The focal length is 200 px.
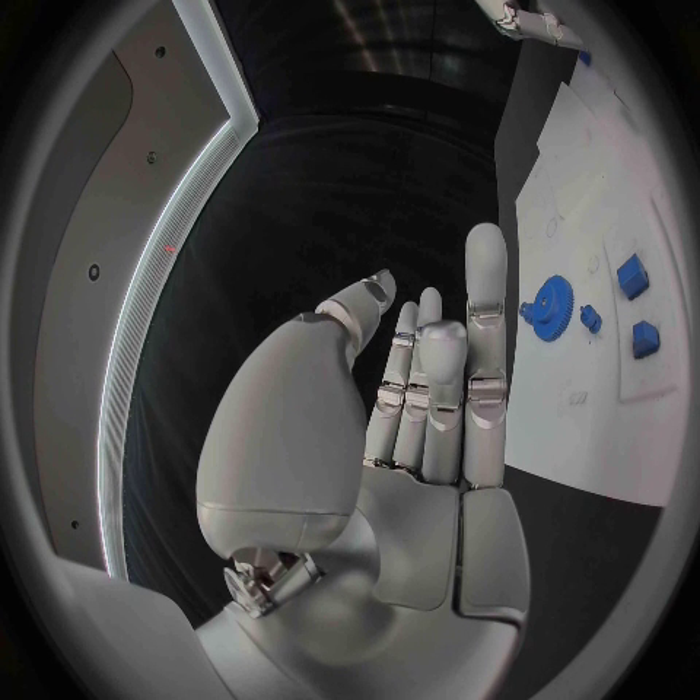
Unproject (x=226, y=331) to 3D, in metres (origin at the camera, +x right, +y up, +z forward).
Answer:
(-0.516, 0.060, 0.715)

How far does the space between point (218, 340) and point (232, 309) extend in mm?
122

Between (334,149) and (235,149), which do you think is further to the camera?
(235,149)

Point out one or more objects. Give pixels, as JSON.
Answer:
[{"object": "board", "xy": [584, 191]}, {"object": "blue gear", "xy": [549, 305]}]

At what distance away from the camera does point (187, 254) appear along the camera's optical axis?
975 millimetres

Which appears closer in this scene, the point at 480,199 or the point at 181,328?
the point at 480,199

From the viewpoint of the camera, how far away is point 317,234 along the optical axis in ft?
2.30

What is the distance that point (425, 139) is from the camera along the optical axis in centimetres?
70.6

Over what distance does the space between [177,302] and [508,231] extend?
148.4cm

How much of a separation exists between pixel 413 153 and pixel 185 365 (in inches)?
52.23

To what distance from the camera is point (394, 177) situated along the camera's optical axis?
26.93 inches

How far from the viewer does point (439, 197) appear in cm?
61.9

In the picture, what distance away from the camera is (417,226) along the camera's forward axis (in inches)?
24.15

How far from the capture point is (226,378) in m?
0.67

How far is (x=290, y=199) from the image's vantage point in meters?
0.79

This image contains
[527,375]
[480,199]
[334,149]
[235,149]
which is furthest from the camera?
[235,149]

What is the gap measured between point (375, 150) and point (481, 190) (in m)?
0.50

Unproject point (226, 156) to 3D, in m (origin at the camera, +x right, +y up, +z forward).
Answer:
(-0.984, 1.215, 1.075)
